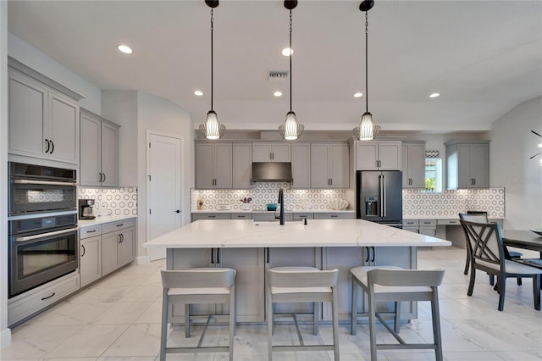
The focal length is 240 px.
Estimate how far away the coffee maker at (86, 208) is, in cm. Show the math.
Opposite edges: (86, 198), (86, 219)
Actual size ~ 31.7 cm
Size in the image = 219 - 198 = 21 px
Distance = focal length * actual size / size in the image = 240 * 31.7 / 21 = 362.3 cm
